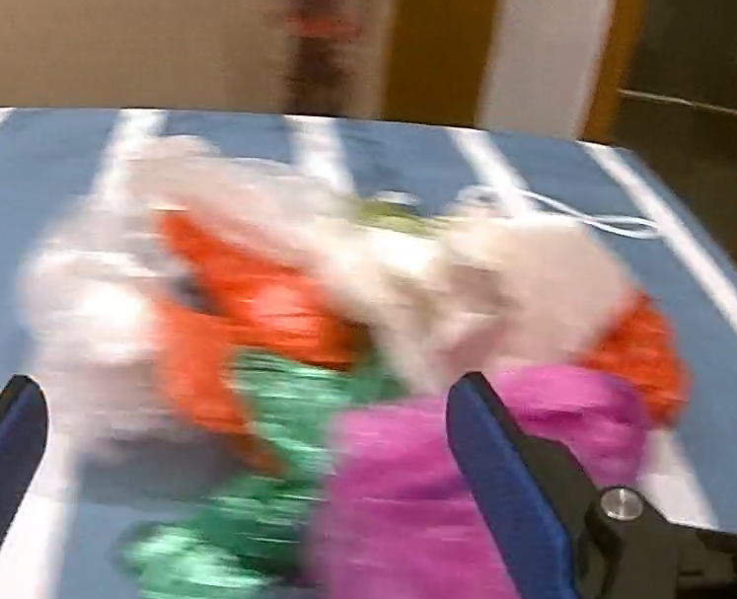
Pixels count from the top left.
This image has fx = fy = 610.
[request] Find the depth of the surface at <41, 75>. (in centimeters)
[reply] Approximately 76.3 cm.
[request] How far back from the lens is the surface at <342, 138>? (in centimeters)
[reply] That's 43.6 cm.
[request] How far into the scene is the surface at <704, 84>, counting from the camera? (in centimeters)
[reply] The depth is 128.6 cm.
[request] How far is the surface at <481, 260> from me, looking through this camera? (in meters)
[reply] Its depth is about 0.219 m.
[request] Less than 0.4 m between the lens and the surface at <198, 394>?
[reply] yes
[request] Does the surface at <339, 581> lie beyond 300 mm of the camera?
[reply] no
